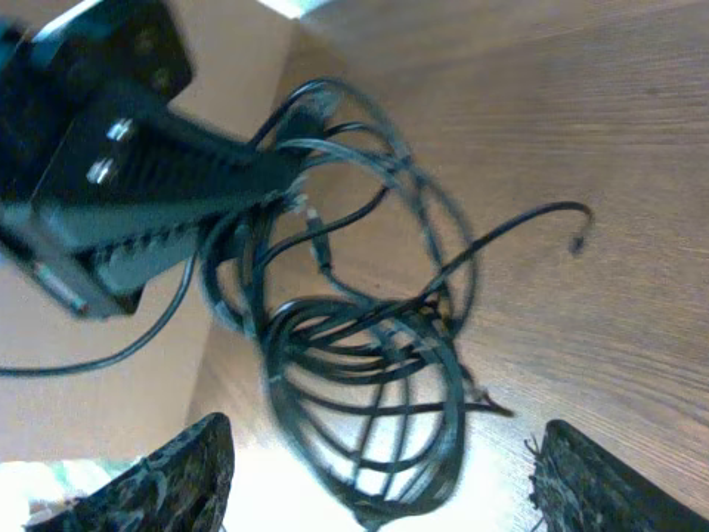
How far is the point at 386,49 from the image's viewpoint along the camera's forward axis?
0.611m

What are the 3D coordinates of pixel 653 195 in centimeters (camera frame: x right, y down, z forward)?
(19.9, -4.7, 30.3)

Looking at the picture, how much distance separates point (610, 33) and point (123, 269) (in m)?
0.377

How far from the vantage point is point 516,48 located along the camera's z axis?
430 mm

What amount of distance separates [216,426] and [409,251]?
1.356 feet

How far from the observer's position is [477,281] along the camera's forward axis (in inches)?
16.13

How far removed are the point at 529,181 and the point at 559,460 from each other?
0.341 metres

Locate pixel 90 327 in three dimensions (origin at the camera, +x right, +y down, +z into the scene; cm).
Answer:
(-41.3, 9.7, 78.4)

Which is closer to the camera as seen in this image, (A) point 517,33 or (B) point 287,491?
(A) point 517,33

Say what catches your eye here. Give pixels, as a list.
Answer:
- looped cables (367, 355)

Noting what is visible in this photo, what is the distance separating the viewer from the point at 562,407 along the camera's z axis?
32.6 centimetres

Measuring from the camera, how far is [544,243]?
365 mm

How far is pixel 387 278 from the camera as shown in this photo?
0.511m

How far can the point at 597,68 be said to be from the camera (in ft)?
1.171

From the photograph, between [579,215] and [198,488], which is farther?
[579,215]

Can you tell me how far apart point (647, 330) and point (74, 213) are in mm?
311

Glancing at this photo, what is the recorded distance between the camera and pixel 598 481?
6.7 cm

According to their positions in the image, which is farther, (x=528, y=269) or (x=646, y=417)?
(x=528, y=269)
